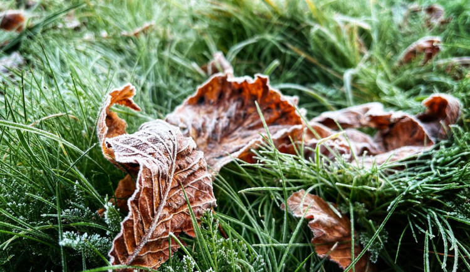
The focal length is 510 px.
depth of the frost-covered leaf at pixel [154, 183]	195 millimeters.
